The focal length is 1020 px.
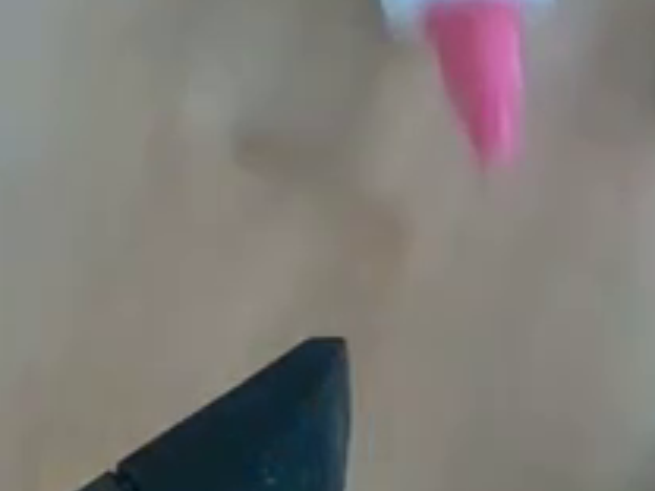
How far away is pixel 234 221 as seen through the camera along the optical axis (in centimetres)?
17.2

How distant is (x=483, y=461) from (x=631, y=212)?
0.161 feet

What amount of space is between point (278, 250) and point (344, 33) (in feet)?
0.127

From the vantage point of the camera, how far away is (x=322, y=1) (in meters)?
0.177

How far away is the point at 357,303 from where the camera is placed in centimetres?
17.0

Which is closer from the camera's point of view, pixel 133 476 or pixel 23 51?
pixel 133 476

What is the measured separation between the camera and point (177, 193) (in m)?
0.173

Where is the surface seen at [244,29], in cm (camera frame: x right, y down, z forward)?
(-1.3, -3.6, 17.6)

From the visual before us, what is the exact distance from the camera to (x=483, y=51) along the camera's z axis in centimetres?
15.0

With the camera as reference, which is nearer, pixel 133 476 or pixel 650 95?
pixel 133 476

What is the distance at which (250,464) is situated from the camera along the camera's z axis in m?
0.078

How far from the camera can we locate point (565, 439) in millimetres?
168

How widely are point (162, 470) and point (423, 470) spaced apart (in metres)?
0.095

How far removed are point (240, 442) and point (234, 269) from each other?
90 millimetres

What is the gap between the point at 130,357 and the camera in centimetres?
17.0

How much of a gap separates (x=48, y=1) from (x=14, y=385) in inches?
2.45

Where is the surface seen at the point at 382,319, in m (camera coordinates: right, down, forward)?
(0.010, 0.012, 0.170)

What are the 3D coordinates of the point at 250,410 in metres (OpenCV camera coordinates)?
(-0.006, 0.014, 0.089)

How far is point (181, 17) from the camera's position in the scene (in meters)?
0.176

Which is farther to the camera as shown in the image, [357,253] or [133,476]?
[357,253]

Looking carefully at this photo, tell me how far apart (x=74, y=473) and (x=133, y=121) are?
0.056 m
